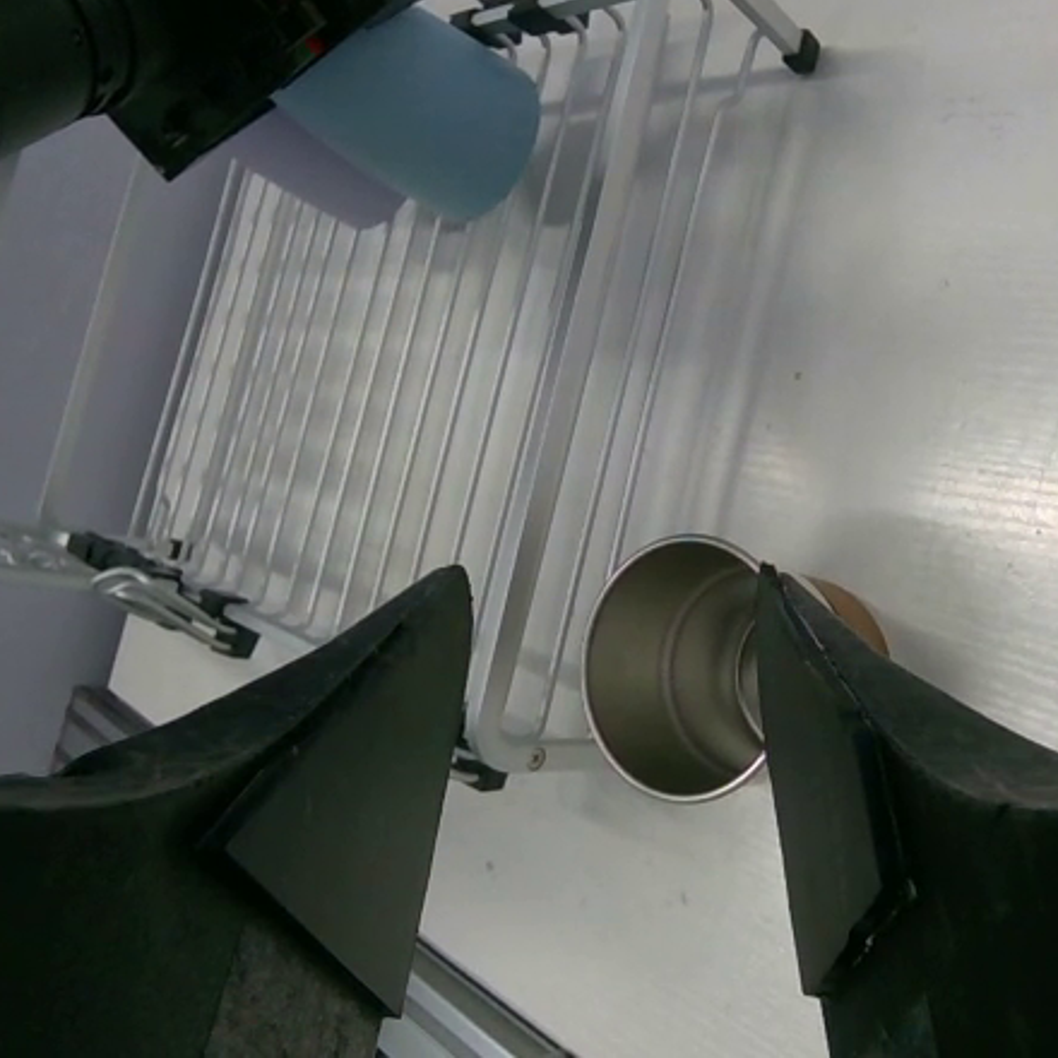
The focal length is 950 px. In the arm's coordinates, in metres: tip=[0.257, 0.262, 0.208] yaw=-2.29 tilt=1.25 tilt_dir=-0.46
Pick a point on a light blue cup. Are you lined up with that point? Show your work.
Light blue cup: at (426, 109)
Going straight down, the gripper lands at: (1023, 670)
Offset right in the image ~ -0.175 m
Offset up in the image ~ 0.226 m
Image right, in the arm's axes = (cos(yaw), sin(yaw)) = (cos(-2.29), sin(-2.29)) = (-0.659, -0.752)
Image up, in the arm's axes = (-sin(yaw), cos(yaw)) = (0.752, -0.659)
Move = offset right * image right + offset up * image up = -0.175 * (-0.659, -0.752) + 0.226 * (0.752, -0.659) = (0.285, -0.017) m
New position = tip + move = (0.257, 0.262) + (0.285, -0.017) = (0.542, 0.245) m
Distance to move = sqrt(0.285**2 + (-0.017)**2) = 0.286 m
Lined up (within 0.02 m)? 0.286 >= 0.02, so no
